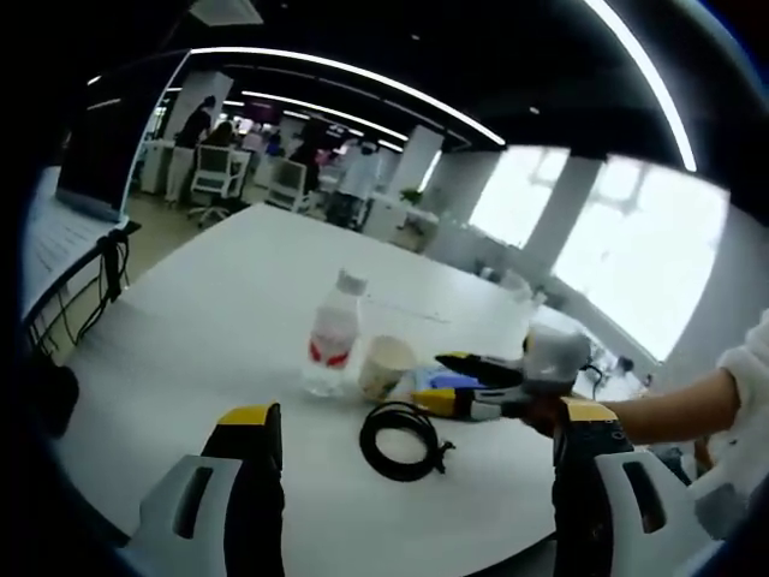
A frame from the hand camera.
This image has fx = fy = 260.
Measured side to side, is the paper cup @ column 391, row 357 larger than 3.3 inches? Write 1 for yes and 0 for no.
0
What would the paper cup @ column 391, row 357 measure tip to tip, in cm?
9.3 centimetres
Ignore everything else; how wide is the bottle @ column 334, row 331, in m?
0.052 metres
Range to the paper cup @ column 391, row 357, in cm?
33.1 centimetres
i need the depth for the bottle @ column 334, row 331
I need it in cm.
26.8 centimetres
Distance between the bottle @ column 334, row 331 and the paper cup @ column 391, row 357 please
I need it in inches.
3.7 inches
